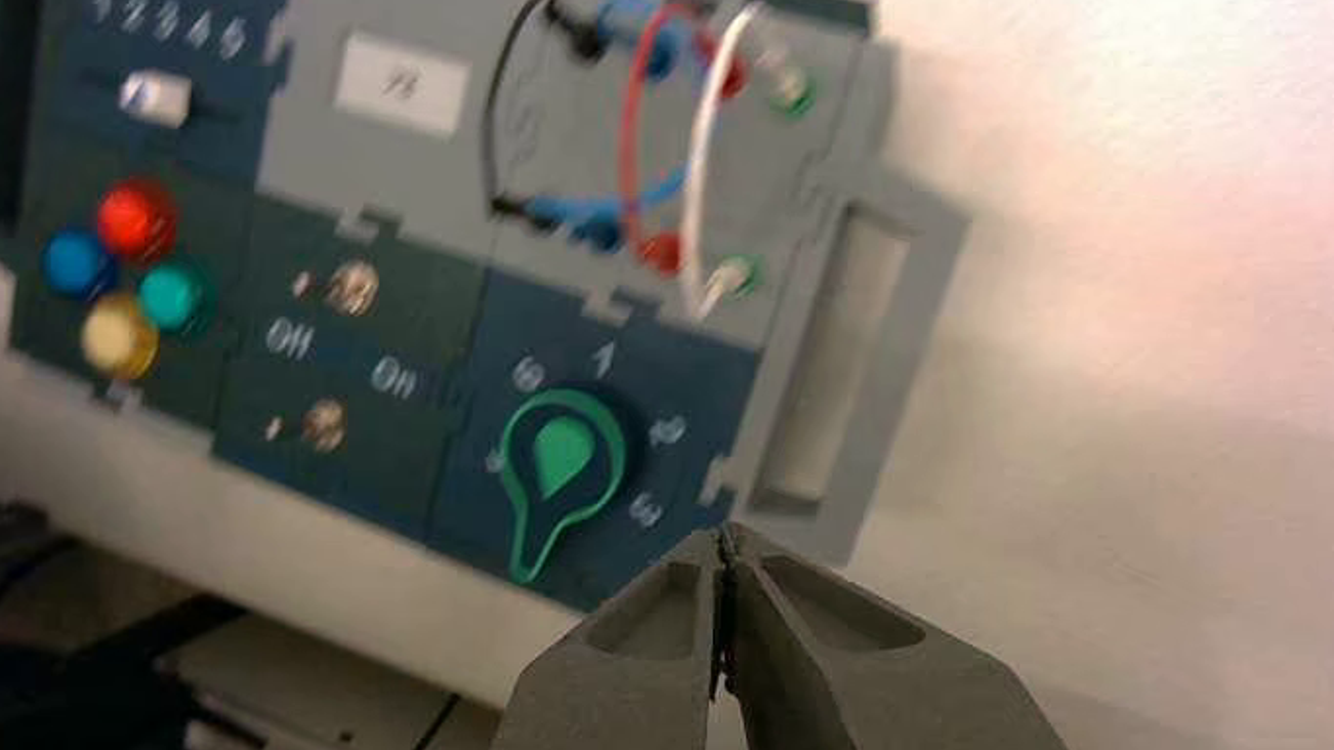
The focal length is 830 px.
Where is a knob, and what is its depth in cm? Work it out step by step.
Location: (120, 336)
Opposite edges: (103, 374), (138, 304)
Size in pixels = sqrt((138 - 103)^2 + (374 - 304)^2) = 78 px
Real size: about 3.1 cm
Distance from the camera = focal length * real size / size in pixels = 830 * 3.1 / 78 = 33.0 cm
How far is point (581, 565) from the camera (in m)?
0.292
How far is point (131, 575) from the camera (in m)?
0.594
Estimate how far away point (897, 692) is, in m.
0.079
